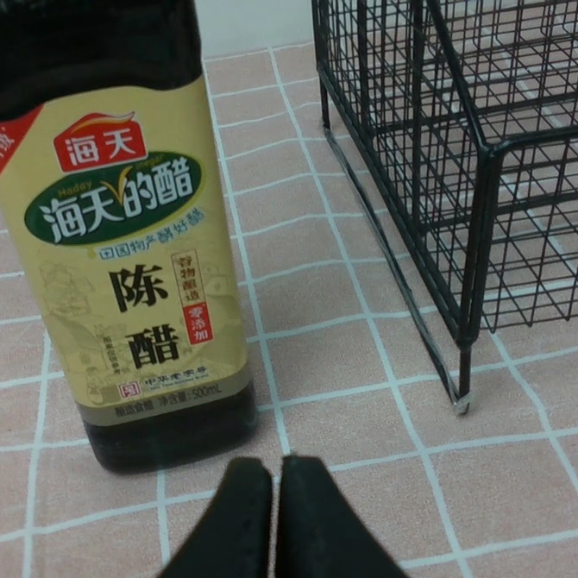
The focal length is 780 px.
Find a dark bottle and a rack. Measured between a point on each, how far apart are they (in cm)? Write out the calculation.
Dark bottle: pixel (72, 72), depth ≈ 18.1 cm
Rack: pixel (521, 109), depth ≈ 46.3 cm
Difference in the image plane ≈ 21.0 cm
Depth difference = 46.3 - 18.1 = 28.2 cm
Distance = √(difference in the image plane² + depth difference²) = √(21.0² + 28.2²) = 35.2 cm
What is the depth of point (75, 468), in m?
0.295
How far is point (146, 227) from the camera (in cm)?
21.5
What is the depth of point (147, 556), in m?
0.263
